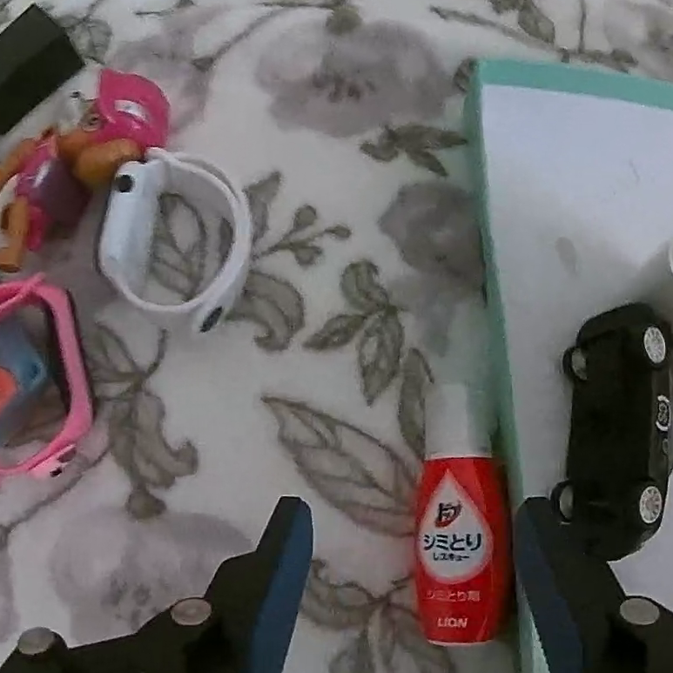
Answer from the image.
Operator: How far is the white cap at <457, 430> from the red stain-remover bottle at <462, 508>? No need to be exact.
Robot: 24 mm
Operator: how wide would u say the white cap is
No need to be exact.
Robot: 17 mm
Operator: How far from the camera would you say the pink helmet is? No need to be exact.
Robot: 143 mm
